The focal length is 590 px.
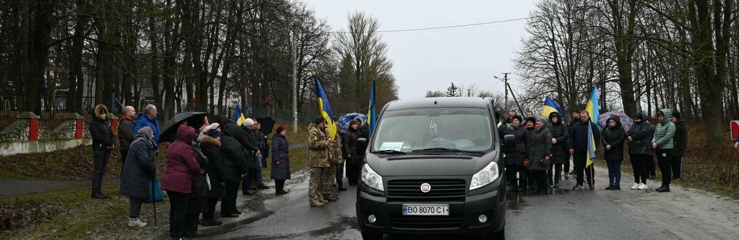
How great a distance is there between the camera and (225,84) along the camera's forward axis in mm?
33844

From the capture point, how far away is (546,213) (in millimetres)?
8969

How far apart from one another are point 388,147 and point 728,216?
520cm

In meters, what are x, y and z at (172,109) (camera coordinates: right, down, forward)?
(-9.46, -0.48, 28.31)

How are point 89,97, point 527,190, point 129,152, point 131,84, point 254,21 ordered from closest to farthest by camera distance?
point 129,152, point 527,190, point 89,97, point 254,21, point 131,84

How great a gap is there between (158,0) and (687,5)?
707 inches

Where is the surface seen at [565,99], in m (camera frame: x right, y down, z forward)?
(12.80, -1.33, 38.47)

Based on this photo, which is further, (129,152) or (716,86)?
(716,86)

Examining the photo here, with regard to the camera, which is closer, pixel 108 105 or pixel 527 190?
pixel 527 190

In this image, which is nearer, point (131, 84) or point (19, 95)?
point (19, 95)

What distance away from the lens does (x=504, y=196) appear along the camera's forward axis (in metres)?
6.68

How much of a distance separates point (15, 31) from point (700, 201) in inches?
926

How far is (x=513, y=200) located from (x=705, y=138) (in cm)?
2261

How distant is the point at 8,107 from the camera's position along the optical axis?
19172 mm

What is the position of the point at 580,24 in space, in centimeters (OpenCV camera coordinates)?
(817, -371, 2288)

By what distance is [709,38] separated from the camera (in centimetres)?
1998

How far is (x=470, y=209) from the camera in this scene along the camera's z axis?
20.5ft

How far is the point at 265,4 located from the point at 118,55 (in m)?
7.55

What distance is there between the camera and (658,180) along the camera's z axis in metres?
13.8

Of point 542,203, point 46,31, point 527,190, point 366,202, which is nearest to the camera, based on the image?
point 366,202

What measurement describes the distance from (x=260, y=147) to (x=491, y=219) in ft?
25.3

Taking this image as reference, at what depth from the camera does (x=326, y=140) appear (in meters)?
10.5

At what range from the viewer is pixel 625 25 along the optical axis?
21.4 meters
